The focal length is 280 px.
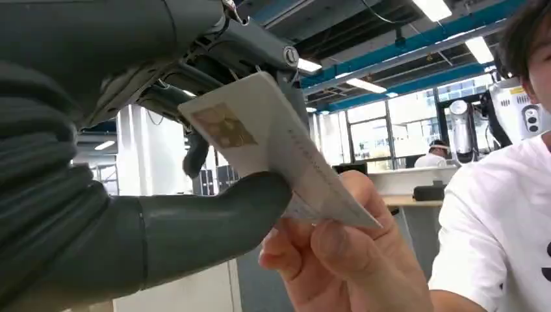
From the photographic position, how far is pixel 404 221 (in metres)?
2.337

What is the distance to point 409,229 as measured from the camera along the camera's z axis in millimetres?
2306

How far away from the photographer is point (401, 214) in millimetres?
2383
